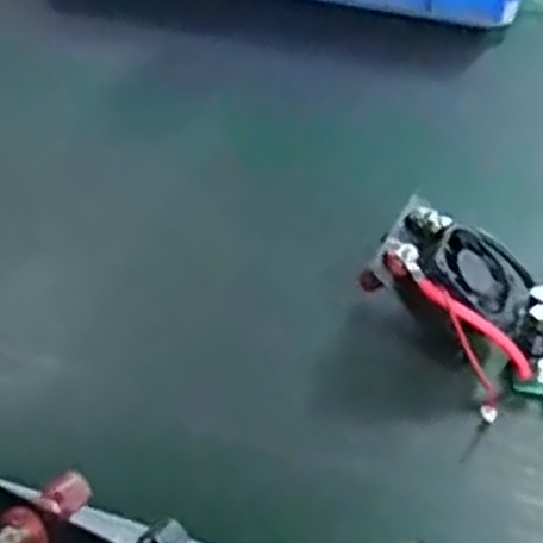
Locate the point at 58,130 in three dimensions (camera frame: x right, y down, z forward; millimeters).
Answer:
(-214, -143, 949)

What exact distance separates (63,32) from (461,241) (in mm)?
518

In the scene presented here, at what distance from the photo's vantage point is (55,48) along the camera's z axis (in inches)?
37.10

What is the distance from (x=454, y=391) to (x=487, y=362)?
0.103 ft

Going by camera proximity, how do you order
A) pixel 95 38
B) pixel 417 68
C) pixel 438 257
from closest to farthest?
pixel 438 257, pixel 95 38, pixel 417 68

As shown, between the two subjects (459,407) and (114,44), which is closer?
(459,407)

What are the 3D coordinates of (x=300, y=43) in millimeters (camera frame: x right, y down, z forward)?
(34, -272, 1098)

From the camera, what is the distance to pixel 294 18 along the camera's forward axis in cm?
107.7

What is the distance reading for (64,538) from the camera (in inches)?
14.99

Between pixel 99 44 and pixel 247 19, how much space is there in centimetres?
22.0

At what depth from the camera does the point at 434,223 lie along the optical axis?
0.602m

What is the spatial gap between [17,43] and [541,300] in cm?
66.4

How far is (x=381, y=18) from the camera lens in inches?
40.98

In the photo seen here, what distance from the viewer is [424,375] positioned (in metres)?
0.582

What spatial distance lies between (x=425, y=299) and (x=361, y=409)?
8.0 cm

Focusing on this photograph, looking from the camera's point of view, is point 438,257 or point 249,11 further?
point 249,11

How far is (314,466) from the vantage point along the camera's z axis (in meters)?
0.594

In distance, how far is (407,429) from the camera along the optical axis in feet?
1.906

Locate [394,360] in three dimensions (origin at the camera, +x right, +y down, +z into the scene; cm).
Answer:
(7.7, 5.5, 58.8)

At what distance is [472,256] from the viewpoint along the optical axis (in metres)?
0.593

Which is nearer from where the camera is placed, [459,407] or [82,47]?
[459,407]

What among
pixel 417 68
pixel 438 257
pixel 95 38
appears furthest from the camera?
pixel 417 68

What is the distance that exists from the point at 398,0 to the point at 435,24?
5.2 cm
